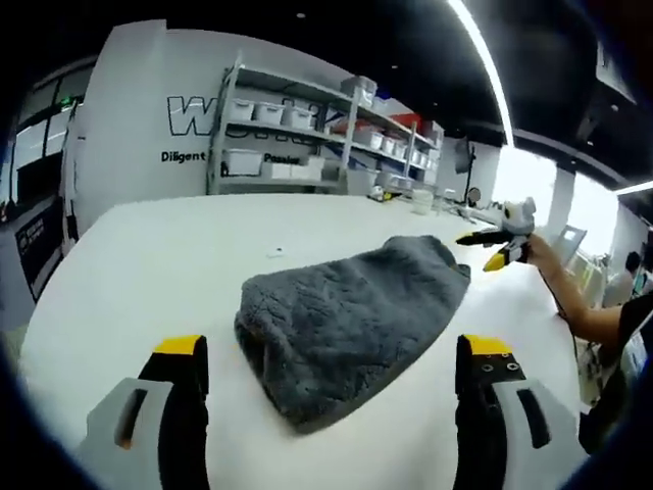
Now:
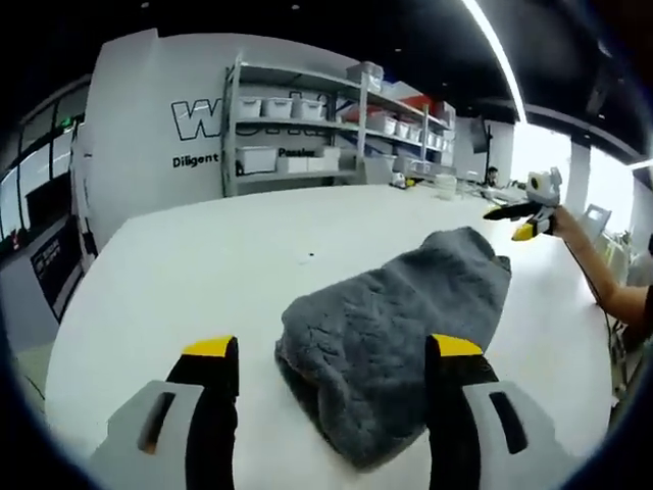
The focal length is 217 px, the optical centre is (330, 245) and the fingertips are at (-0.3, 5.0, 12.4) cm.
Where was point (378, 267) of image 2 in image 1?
[335, 260]
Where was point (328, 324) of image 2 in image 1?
[279, 293]
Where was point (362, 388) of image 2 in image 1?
[305, 353]
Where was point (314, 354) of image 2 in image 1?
[263, 315]
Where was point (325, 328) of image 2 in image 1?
[277, 296]
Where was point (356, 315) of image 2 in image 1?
[306, 294]
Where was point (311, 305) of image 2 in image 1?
[267, 281]
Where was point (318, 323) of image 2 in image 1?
[271, 292]
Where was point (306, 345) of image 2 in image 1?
[257, 306]
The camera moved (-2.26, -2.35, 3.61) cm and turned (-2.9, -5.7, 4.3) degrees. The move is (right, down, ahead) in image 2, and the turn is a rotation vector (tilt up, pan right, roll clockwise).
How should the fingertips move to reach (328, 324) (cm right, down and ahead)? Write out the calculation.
Match in image 1: (279, 293)
Lens distortion: small
Corrected for the turn = (279, 293) rotated by (2.9, 5.7, -4.3) degrees = (305, 284)
Shift in y = 284 − 324 = -40 px
Pixels from centre = 284 − 245 = 39 px
Depth = (focal length × move down − pixels from centre × move ahead) / shift = (217 × (-2.35) − 39 × 3.61) / (-40) = (-509.95 − 140.79) / (-40) = -650.74 / (-40) = 16.3 cm
Right of the camera ≈ -0.2 cm
Down from the camera ≈ 6.2 cm
From the fingertips = (right, down, depth) − fingertips = (-0.2, 6.2, 16.3) − (-0.3, 5.0, 12.4) = (0.1, 1.2, 3.9) cm
Between the fingers? no
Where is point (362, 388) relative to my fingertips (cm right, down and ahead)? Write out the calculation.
Match in image 1: (305, 353)
Lens distortion: too large to triangulate
Depth by eye ≈ 13.6 cm
Right of the camera ≈ 2.4 cm
Down from the camera ≈ 10.7 cm
From the fingertips = (right, down, depth) − fingertips = (2.4, 10.7, 13.6) − (-0.3, 5.0, 12.4) = (2.7, 5.7, 1.2) cm
Between the fingers? no
